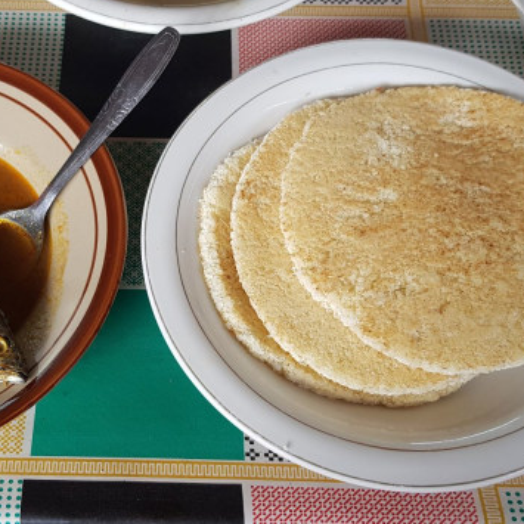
the stacked flatbread at x=403, y=241 z distance from camera:
15.7 inches
the metal spoon depth:
18.0 inches
